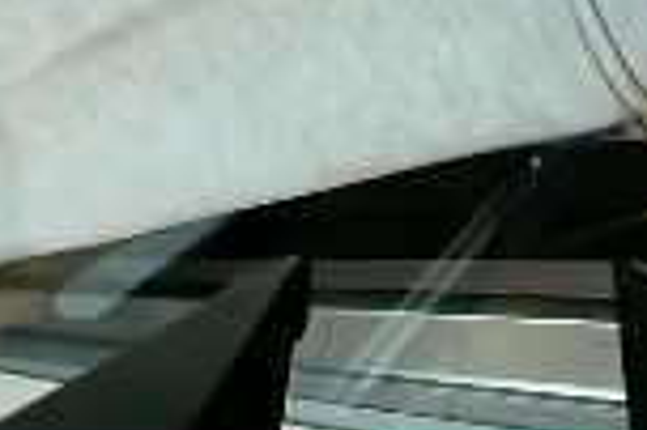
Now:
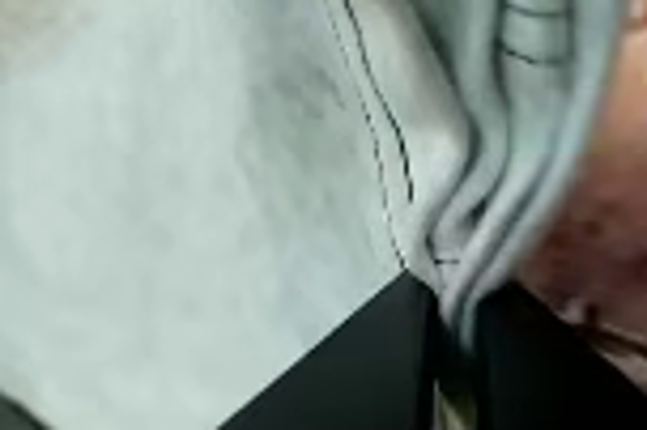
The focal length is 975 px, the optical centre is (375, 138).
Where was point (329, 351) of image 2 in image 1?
on the gripper
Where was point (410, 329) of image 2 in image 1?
on the gripper
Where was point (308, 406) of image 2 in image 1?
on the gripper
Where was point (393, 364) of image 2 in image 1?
on the gripper
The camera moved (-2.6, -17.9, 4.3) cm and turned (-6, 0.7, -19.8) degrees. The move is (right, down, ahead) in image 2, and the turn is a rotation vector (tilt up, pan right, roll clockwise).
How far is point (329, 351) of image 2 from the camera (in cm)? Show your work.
Same point in image 1: it moves with the camera, so can't triangulate
Depth by eye ≈ 12.5 cm
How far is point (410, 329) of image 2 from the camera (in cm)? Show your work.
Same point in image 1: it moves with the camera, so can't triangulate
Depth by eye ≈ 13.3 cm
